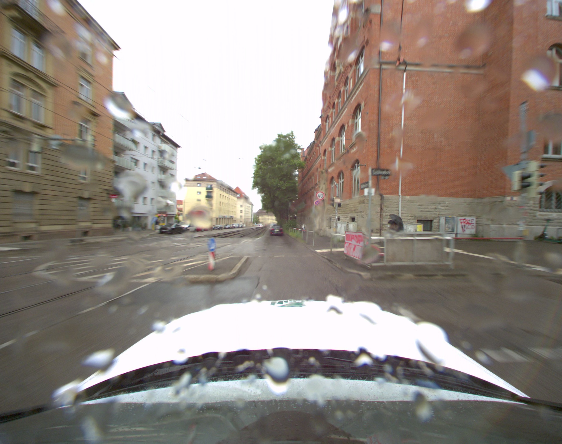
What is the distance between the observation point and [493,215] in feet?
42.4

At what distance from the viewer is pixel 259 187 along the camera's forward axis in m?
51.0

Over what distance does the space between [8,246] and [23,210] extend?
3.71 metres

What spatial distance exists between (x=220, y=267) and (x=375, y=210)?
1103 centimetres

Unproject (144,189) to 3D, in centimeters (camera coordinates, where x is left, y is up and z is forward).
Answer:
(2256, 493, 3387)

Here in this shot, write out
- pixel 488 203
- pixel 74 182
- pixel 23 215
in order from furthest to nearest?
1. pixel 74 182
2. pixel 23 215
3. pixel 488 203

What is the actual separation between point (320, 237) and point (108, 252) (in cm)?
1688

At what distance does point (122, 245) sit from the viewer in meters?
14.4

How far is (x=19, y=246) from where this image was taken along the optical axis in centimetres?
1297

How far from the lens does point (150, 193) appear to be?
35461 millimetres

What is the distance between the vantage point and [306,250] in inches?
474

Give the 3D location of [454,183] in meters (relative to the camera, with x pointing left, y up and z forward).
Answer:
(-11.37, 2.48, 14.11)

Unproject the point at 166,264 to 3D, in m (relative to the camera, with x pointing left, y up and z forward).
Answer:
(4.17, -1.53, 7.42)

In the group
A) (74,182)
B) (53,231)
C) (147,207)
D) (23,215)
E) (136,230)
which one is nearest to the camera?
(23,215)

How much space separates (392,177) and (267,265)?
10.9 metres

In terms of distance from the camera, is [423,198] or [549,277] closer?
[549,277]

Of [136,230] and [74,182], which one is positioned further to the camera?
[136,230]

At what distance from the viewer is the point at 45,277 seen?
5.61 meters

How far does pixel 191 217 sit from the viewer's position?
231ft

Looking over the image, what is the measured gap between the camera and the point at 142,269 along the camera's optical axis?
6.78 m

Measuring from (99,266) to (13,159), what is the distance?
15258 mm

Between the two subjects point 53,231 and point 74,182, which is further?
point 74,182

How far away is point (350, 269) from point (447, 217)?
11238 mm
